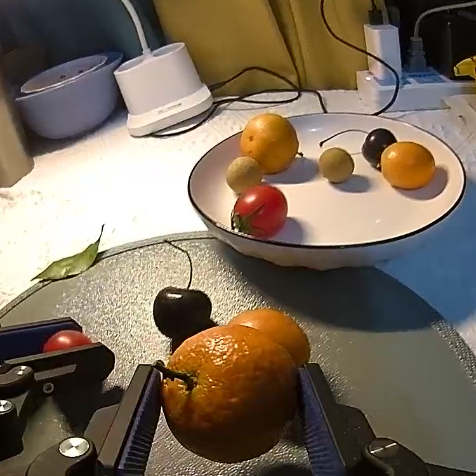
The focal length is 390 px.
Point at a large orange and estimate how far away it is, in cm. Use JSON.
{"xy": [230, 396], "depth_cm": 10.4}
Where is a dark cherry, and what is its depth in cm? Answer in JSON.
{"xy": [182, 310], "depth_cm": 18.1}
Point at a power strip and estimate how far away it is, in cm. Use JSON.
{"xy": [410, 84], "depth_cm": 33.1}
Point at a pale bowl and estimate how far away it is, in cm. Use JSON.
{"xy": [71, 97], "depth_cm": 39.5}
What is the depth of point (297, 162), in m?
0.29
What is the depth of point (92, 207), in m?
0.32
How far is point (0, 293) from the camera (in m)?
0.26
